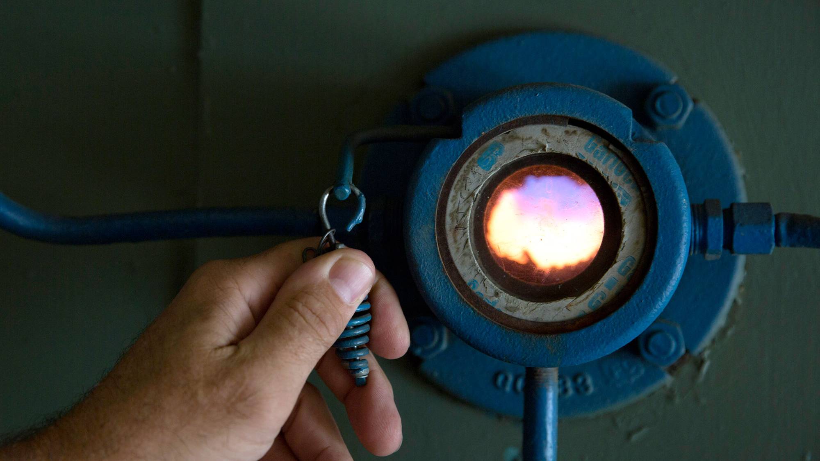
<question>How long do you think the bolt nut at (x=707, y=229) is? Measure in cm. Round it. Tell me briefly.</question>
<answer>Best guess, 3 centimetres.</answer>
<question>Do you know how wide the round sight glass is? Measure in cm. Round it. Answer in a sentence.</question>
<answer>I'd put it at 5 centimetres.</answer>
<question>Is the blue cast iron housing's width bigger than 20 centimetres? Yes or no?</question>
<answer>No</answer>
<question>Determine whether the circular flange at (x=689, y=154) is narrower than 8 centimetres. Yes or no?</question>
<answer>No</answer>
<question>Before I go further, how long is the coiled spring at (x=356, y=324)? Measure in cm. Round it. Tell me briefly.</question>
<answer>Somewhere around 7 centimetres.</answer>
